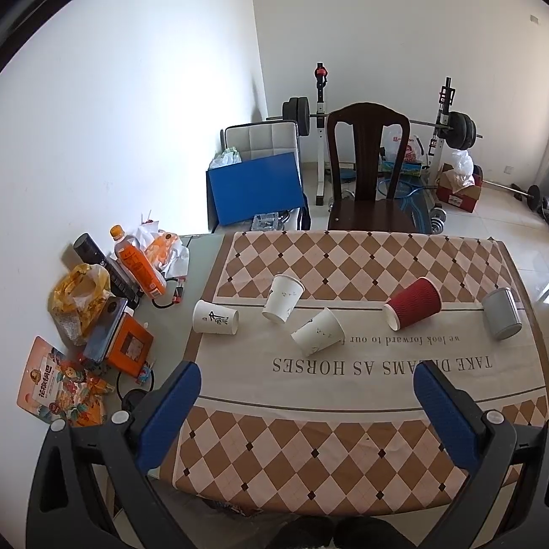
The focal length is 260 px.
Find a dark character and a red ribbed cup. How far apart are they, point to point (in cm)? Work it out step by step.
Dark character: pixel (215, 317), depth ≈ 50.8 cm
Red ribbed cup: pixel (414, 309), depth ≈ 48.5 cm
Gap across the image ≈ 40.1 cm
Depth gap = 50.8 - 48.5 = 2.3 cm
Straight-line distance = √(gap across the image² + depth gap²) = √(40.1² + 2.3²) = 40.2 cm
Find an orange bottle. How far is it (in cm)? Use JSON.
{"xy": [136, 262], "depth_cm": 50.9}
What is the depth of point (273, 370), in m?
0.49
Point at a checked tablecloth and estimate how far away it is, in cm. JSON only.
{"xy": [344, 425], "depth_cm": 41.8}
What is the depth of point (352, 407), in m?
0.44
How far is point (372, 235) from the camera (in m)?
0.70
